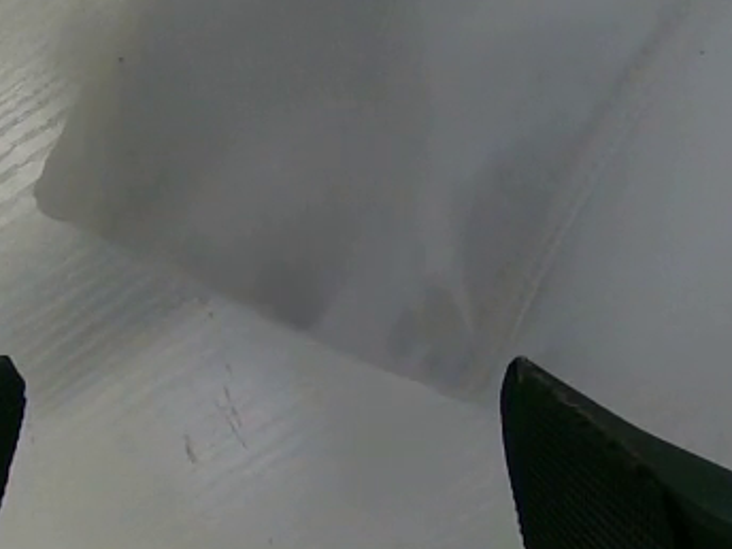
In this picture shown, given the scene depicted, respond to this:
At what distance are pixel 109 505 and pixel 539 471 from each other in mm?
136

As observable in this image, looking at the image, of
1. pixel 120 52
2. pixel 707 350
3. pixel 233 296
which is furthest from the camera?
pixel 707 350

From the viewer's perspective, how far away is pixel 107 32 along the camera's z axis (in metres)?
0.177

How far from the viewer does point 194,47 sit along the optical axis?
0.593 ft

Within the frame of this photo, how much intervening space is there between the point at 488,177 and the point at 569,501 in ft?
0.334

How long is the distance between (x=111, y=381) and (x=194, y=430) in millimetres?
25

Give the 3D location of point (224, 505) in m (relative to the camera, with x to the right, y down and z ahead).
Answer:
(-0.039, 0.063, 0.224)

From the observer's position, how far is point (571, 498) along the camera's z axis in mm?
113

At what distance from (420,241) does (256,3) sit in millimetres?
67

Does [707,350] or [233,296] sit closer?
[233,296]

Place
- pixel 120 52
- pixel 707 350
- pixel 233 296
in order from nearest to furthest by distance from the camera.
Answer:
1. pixel 120 52
2. pixel 233 296
3. pixel 707 350

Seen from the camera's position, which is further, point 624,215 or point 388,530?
point 388,530

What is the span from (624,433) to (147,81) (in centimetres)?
12.5

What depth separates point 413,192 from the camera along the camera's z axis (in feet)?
0.654

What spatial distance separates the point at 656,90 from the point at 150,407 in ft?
0.472

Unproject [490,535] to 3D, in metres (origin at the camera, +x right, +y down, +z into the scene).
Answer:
(0.035, 0.074, 0.240)

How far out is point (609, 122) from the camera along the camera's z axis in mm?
199

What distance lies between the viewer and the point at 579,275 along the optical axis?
0.213 metres

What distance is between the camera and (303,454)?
22.2cm

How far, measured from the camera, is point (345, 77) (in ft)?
0.615

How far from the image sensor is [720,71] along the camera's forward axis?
196 millimetres

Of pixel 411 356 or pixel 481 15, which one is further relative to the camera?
pixel 411 356

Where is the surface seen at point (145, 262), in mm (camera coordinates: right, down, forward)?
(-53, -3, 197)
